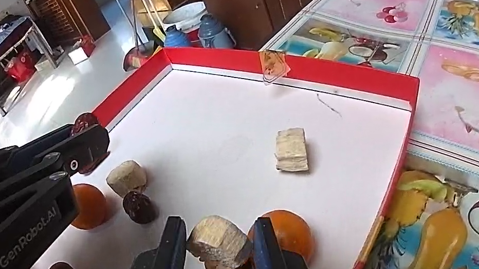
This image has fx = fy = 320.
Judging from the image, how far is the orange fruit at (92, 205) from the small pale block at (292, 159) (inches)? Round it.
I'd say 5 in.
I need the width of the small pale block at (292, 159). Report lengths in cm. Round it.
Roughly 2 cm.
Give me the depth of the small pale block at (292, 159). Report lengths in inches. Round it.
Depth: 7 in.
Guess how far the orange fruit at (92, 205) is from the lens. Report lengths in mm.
Close to 207 mm.
